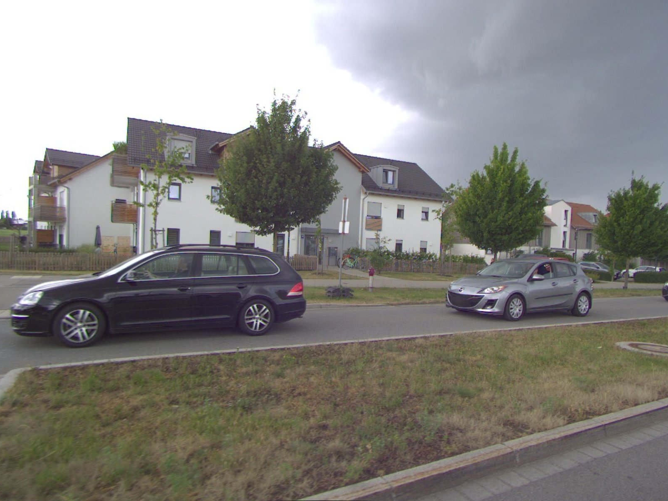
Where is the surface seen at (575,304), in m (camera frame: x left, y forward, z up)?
(-6.40, 11.05, -1.39)

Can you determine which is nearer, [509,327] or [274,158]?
[509,327]

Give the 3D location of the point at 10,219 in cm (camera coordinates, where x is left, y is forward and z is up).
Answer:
(1746, 2184, 162)

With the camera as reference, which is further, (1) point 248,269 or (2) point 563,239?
(2) point 563,239

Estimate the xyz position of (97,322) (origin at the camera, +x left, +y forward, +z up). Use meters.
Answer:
(3.34, 5.73, -0.98)

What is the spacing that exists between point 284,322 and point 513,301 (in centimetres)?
557

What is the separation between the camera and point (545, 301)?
1036cm

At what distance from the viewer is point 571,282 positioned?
1083 cm

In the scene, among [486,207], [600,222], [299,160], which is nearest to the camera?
[299,160]

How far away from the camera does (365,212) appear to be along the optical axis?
34331 mm

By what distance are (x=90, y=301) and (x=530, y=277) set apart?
31.0 ft

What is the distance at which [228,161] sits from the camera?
47.3 ft

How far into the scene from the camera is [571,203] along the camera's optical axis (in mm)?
66377

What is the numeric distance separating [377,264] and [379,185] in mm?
7573

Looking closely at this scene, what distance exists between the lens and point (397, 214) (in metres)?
35.6

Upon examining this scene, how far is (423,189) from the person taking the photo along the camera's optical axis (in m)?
36.6

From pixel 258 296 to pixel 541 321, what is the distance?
21.3 ft

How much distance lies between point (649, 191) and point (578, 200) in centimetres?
4815

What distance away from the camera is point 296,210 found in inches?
564

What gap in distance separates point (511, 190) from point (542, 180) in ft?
4.45

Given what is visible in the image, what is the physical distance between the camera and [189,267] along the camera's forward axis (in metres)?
6.74

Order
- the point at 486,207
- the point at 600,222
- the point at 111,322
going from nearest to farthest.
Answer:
the point at 111,322 < the point at 486,207 < the point at 600,222

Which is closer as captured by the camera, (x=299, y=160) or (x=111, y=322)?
(x=111, y=322)
